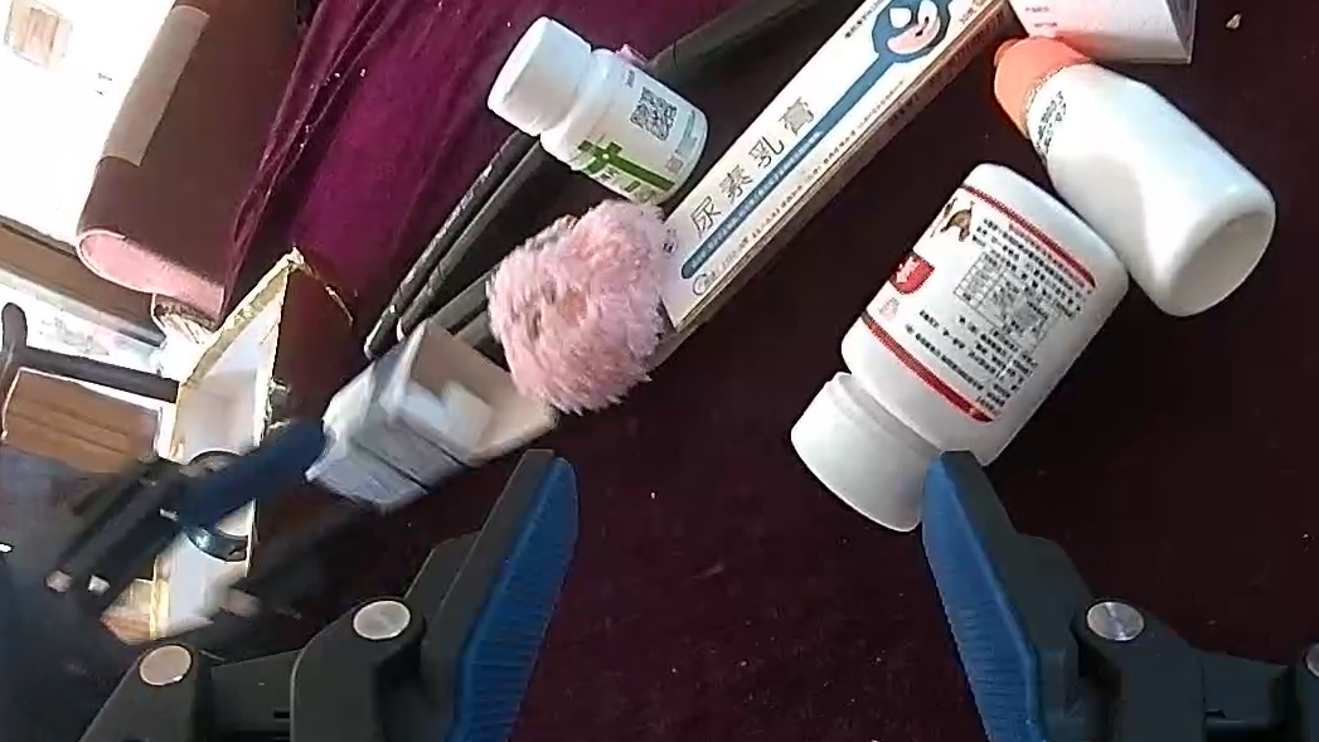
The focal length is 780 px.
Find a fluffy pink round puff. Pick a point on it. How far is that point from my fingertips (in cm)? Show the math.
Where the fingertips would meet: at (750, 490), depth ≈ 12.9 cm
Fluffy pink round puff: at (575, 316), depth ≈ 17.6 cm
Ahead = object depth - fingertip depth = 17.6 - 12.9 = 4.7 cm
Right of the fingertips ≈ -4.0 cm
Down from the fingertips ≈ -2.7 cm
Distance = √(ahead² + right² + down²) = √(4.7² + (-4.0)² + (-2.7)²) = 6.7 cm
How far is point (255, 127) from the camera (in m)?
1.376
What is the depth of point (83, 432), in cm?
217.6
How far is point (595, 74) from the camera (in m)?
0.197
